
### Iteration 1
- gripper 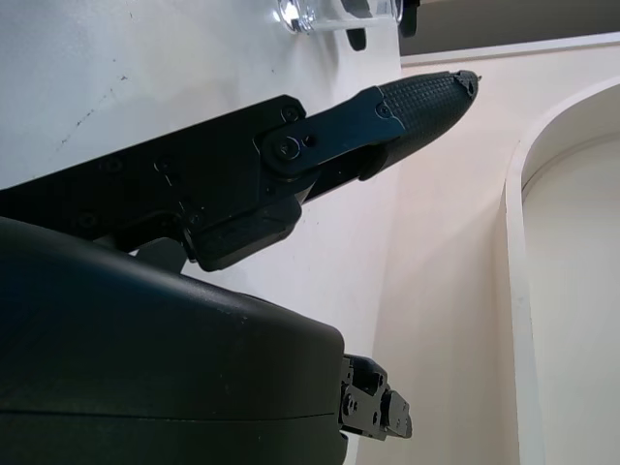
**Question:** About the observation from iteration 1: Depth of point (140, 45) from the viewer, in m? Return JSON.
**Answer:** {"answer_m": 0.158}

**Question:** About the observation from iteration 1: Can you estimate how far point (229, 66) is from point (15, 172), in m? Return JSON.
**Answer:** {"answer_m": 0.140}


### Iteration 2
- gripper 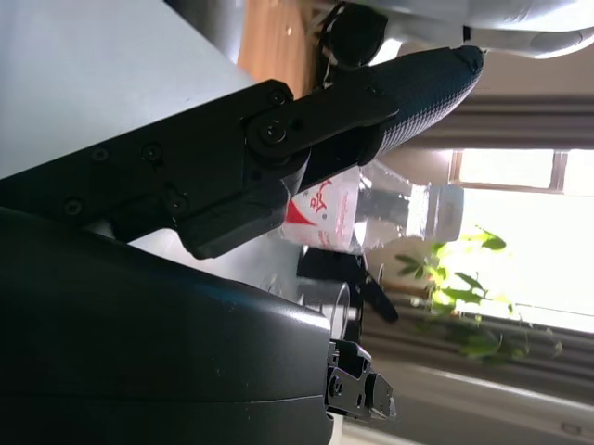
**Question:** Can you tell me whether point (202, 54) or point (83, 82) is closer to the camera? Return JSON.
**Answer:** {"answer": "point (83, 82)"}

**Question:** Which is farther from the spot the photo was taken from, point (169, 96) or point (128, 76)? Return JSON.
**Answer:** {"answer": "point (169, 96)"}

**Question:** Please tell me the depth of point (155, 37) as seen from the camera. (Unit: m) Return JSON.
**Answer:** {"answer_m": 0.207}

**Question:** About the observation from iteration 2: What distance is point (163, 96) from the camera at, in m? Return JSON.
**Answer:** {"answer_m": 0.219}


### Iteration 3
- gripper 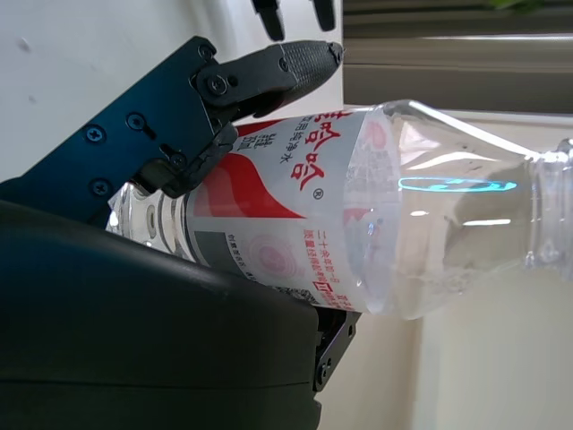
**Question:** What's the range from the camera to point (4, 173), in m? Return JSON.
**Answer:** {"answer_m": 0.200}

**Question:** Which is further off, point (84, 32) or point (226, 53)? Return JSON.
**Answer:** {"answer": "point (226, 53)"}


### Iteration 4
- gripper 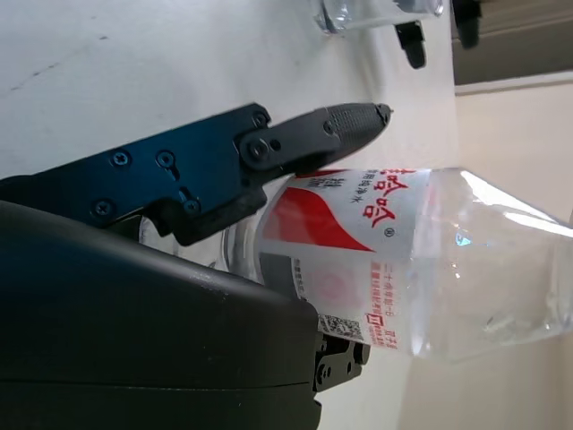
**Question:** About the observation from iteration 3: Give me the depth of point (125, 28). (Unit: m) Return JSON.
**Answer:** {"answer_m": 0.255}

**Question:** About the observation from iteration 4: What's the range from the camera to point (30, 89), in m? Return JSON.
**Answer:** {"answer_m": 0.114}

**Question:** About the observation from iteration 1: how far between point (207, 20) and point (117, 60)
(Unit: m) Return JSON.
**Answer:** {"answer_m": 0.075}

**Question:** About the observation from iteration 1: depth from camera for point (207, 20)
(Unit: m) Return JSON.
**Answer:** {"answer_m": 0.202}

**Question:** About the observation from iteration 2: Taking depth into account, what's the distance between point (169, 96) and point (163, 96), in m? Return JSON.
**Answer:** {"answer_m": 0.005}

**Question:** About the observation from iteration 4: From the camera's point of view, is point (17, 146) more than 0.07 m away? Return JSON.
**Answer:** {"answer": true}

